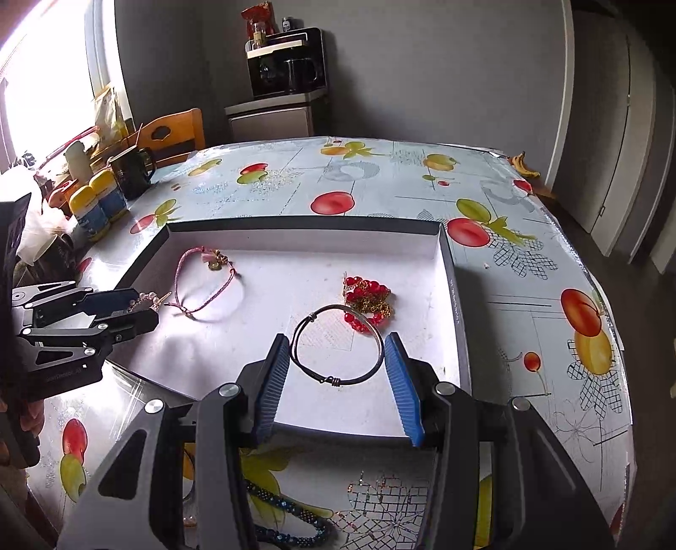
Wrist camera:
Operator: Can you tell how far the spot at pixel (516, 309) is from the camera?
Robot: 183 mm
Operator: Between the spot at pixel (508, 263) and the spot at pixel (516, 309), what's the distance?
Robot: 59 mm
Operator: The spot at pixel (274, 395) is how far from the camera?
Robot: 85 mm
